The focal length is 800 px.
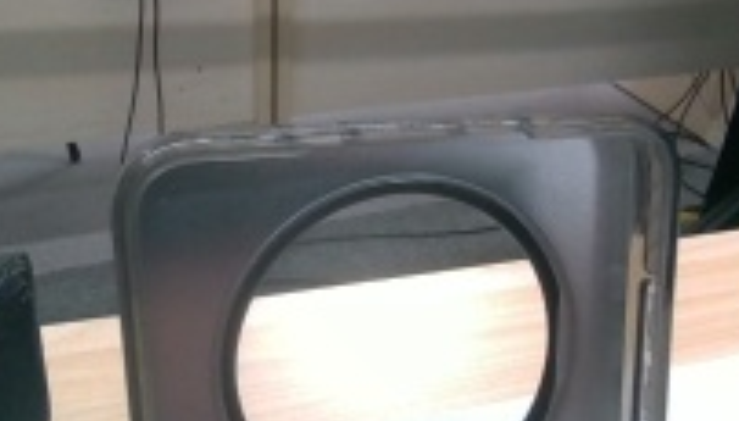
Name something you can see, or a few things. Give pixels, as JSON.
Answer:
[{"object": "clear phone case", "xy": [396, 415]}]

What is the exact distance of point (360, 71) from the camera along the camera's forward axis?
145.6 centimetres

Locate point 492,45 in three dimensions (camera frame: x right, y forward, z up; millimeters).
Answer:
(232, 1533, 314)

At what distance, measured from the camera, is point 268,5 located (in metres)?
1.312

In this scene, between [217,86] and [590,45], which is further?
[590,45]

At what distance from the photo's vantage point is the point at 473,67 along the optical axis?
154.3 centimetres

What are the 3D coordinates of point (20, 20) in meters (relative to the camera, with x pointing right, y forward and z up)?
(-0.524, 1.173, 0.285)

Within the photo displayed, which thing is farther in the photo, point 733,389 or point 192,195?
point 733,389

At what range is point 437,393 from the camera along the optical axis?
0.290 m

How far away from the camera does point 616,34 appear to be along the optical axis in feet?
5.338

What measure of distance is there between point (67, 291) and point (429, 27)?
2.675ft

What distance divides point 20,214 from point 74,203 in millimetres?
111

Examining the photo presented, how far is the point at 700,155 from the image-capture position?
6.247ft

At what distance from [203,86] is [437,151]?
1.281 meters

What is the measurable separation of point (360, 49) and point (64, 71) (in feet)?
1.673

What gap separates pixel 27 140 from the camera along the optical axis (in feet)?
4.150

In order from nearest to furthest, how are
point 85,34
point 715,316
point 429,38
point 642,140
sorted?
point 642,140
point 715,316
point 85,34
point 429,38

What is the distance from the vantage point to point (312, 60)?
1410 mm
